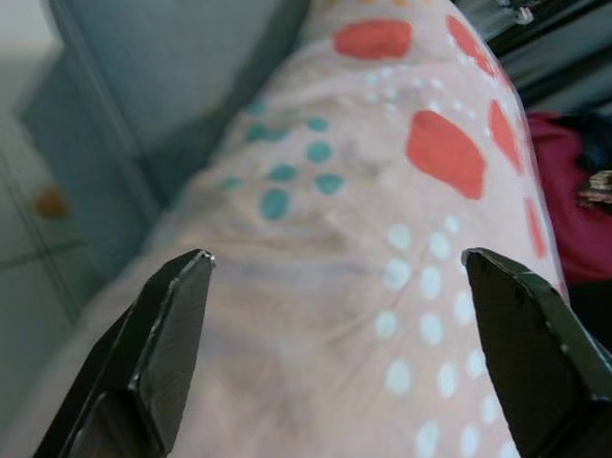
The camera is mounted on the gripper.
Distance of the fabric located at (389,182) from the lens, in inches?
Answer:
8.3 inches
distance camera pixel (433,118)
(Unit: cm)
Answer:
27.0 centimetres
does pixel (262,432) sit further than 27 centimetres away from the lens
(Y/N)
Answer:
N
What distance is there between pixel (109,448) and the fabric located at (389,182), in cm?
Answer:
17.2 centimetres
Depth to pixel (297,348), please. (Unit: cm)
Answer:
14.9 centimetres
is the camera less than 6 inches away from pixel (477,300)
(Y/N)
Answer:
Y
